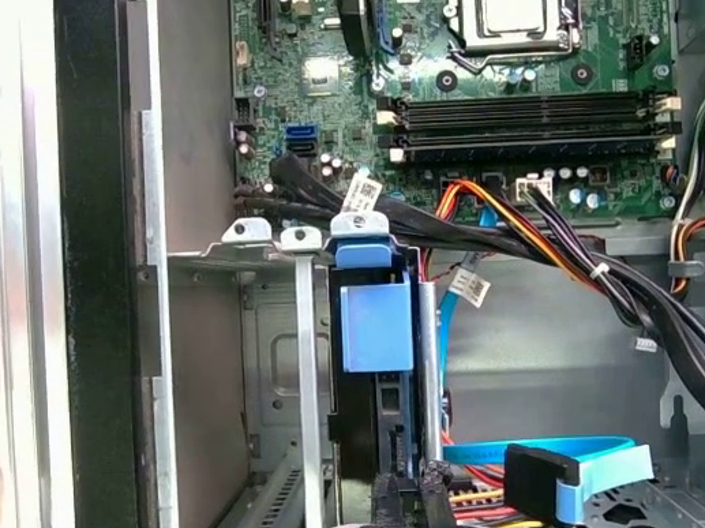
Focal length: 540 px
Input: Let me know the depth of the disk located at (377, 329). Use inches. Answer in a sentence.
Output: The disk located at (377, 329) sits about 6.3 in away.
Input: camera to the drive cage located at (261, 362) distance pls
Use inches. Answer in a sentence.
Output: The drive cage located at (261, 362) sits about 12.5 in away.
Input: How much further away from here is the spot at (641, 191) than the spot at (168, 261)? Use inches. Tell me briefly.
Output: Close to 4.8 in.
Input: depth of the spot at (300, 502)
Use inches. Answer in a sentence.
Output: It's roughly 9.7 in from the lens.
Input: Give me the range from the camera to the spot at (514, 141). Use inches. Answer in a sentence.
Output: It's 11.5 in away.
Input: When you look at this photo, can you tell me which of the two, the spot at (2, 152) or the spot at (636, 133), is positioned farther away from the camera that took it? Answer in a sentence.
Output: The spot at (2, 152) lies farther out.
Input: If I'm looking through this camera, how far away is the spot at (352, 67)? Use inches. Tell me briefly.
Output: Roughly 12.1 in.
